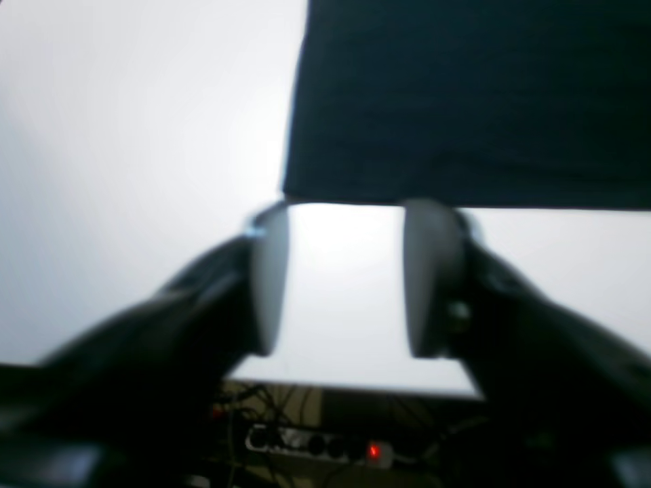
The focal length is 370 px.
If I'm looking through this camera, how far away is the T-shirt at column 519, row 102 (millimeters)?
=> I'd estimate 256 mm.
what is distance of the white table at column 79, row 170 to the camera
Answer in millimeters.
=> Depth: 268 mm.
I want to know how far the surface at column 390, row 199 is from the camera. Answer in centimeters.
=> Close to 23.7 cm.
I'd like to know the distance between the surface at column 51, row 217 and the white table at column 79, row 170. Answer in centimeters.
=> That's roughly 3.8 cm.
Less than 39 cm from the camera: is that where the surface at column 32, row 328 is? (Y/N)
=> Y
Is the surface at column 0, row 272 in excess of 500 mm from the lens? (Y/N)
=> N
